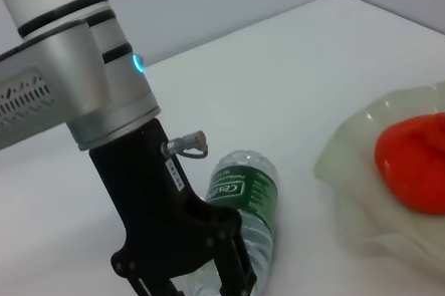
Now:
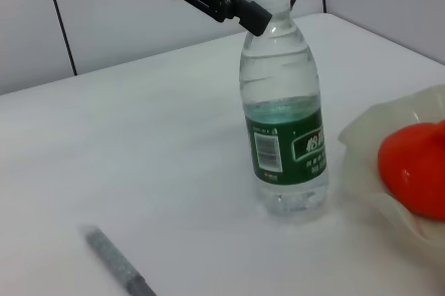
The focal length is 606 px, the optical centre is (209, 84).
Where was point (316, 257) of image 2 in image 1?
[336, 262]
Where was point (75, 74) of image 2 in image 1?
hidden
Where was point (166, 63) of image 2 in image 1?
[184, 64]
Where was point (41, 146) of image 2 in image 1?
[70, 164]
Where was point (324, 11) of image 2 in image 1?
out of view
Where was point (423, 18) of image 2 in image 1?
out of view
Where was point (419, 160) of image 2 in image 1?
[429, 158]
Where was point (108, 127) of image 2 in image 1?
hidden
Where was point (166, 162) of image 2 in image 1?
[188, 171]
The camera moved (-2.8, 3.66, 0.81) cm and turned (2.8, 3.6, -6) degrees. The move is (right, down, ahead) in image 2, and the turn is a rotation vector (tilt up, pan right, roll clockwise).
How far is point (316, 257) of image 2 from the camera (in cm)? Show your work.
Same point in image 1: (336, 262)
Lens distortion: small
Without the rotation = (336, 262) rotated by (-2.8, -3.6, 6) degrees = (278, 303)
Disparity in y = 303 − 257 = 46 px
Pixels from centre = 303 − 84 = 219 px
Depth = (focal length × move down − pixels from centre × move ahead) ÷ disparity = (606 × 3.66 − 219 × 0.81) ÷ 46 = (2217.96 − 177.39) ÷ 46 = 2040.57 ÷ 46 = 44.4 cm
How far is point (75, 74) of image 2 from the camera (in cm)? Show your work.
Same point in image 1: hidden, so can't triangulate
Estimated depth ≈ 88.6 cm
